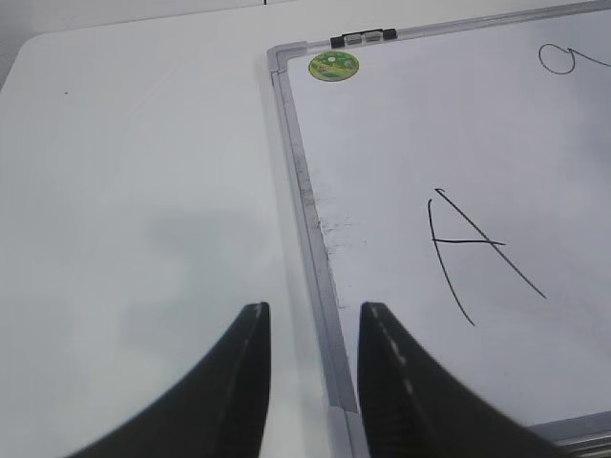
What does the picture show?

Two dark gripper fingers reach over a white surface where a grey-framed whiteboard with black marker lines and a green oval sticker lies.

How far is the white table at (144, 191) from where the picture was taken? No need to be exact.

Roughly 17 in

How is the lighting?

Bright and fairly even, with soft shadows.

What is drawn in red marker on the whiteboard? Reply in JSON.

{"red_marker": null, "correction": "The marker lines on the whiteboard are black, not red."}

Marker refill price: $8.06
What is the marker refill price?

The marker refill price is $8.06.

Any idea how far the spot at (563, 346) is from the white table at (144, 191)? No need to be exact.

Roughly 14 in

Which one is deeper in the image, the spot at (304, 382) or the spot at (263, 55)?

The spot at (263, 55)

Compute the depth of the spot at (70, 220) in camera coordinates. No need to be exact.

Roughly 16 in

